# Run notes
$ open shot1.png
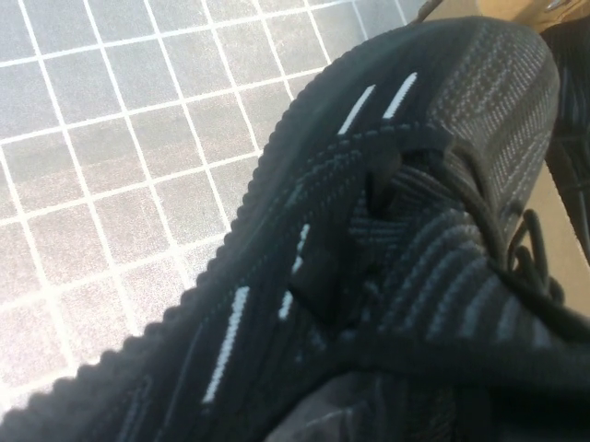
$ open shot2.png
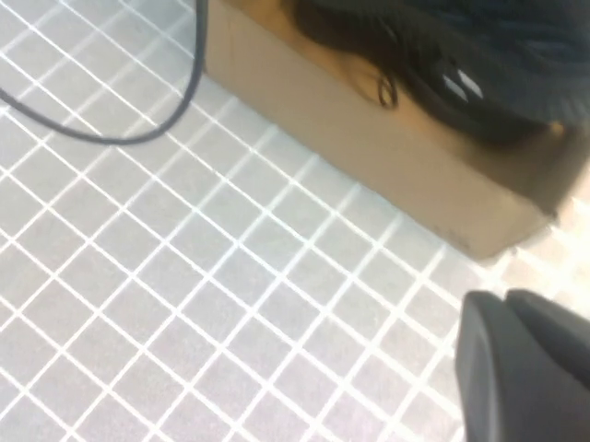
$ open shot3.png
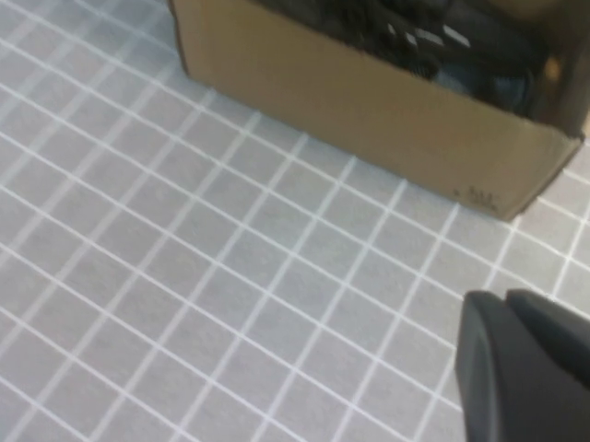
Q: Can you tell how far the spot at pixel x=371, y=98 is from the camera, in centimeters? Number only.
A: 41.8
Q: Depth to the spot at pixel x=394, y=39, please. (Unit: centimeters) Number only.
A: 49.9
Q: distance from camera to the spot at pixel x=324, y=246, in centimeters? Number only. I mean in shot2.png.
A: 48.8
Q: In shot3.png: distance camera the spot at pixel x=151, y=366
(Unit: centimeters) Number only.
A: 40.9
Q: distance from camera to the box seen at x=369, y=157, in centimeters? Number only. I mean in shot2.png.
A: 44.9
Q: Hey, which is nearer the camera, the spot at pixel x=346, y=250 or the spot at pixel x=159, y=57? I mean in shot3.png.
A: spot at pixel x=346, y=250
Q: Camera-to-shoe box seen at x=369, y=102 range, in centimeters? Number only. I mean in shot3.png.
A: 42.2
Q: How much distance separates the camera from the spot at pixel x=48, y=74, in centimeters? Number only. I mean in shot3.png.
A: 51.7
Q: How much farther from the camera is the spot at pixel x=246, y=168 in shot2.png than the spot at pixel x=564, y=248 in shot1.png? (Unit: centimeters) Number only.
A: 19.4
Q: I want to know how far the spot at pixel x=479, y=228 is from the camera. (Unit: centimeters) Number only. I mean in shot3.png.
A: 46.6
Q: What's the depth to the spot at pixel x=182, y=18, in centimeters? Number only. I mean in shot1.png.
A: 39.1
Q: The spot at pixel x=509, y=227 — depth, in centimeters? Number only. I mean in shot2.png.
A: 40.8
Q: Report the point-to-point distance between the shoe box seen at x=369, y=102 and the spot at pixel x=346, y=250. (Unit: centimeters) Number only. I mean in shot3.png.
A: 11.9
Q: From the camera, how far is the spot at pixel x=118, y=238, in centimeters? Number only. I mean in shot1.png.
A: 35.0
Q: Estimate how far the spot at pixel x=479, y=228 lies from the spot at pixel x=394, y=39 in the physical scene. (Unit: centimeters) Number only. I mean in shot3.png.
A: 18.5
